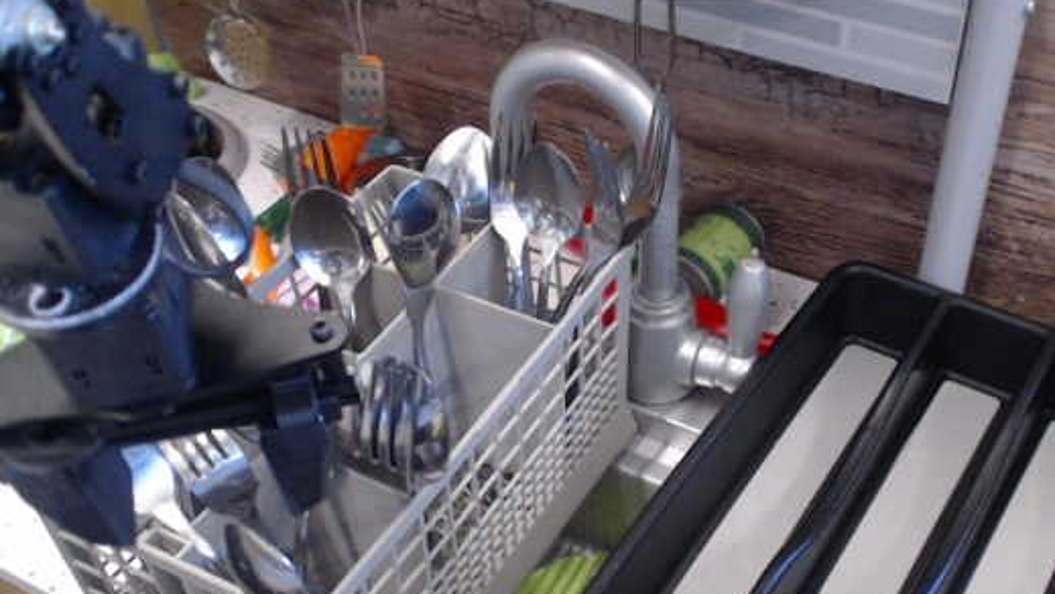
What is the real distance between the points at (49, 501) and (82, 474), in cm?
1.0
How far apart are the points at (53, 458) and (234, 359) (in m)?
0.05
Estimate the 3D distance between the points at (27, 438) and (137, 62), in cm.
10.6
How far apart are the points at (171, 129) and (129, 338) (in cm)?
5.0
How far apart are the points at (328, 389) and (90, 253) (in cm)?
8.3
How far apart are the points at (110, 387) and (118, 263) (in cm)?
4.2
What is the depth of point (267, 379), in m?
0.32
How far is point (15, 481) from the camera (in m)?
0.31
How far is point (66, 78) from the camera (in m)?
0.22
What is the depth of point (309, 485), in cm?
34.4
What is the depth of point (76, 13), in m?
0.22
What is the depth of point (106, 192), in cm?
23.6
